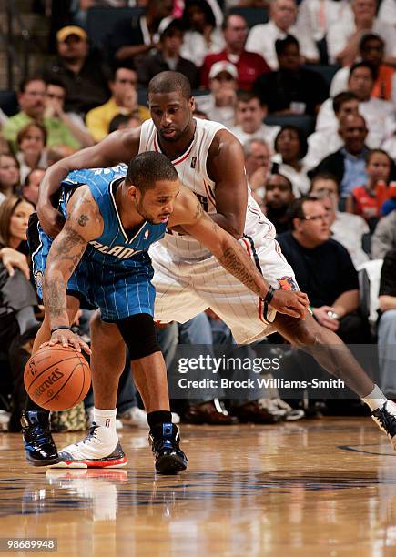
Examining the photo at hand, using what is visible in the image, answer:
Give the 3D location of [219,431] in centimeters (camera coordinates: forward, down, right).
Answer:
(1262, 94, 13)

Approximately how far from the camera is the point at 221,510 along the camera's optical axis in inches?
250

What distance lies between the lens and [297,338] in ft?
31.1

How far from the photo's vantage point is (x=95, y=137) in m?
18.6

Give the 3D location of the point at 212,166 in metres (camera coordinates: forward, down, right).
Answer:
(9.45, -0.52, 0.07)

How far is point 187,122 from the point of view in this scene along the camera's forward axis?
9258mm

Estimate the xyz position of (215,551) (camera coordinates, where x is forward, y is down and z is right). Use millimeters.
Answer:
(5078, 676, 43)

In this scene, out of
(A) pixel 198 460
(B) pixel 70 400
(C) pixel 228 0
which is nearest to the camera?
(B) pixel 70 400

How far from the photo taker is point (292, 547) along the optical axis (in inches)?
203

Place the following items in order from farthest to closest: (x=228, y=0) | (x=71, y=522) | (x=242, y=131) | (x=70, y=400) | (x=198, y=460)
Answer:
1. (x=228, y=0)
2. (x=242, y=131)
3. (x=198, y=460)
4. (x=70, y=400)
5. (x=71, y=522)

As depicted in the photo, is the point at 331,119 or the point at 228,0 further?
the point at 228,0

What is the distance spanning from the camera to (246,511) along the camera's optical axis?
631 centimetres

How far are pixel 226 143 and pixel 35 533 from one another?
13.2ft

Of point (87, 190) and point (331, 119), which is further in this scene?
point (331, 119)

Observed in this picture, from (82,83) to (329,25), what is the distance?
3149mm

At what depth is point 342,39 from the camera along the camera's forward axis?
2166cm

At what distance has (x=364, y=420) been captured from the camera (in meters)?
13.9

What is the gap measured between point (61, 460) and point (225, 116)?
10279 mm

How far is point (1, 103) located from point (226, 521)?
14.5 metres

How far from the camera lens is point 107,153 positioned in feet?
31.6

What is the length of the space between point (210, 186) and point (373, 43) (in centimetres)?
1083

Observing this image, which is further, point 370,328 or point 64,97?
point 64,97

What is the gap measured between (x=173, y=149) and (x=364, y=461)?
1674 mm
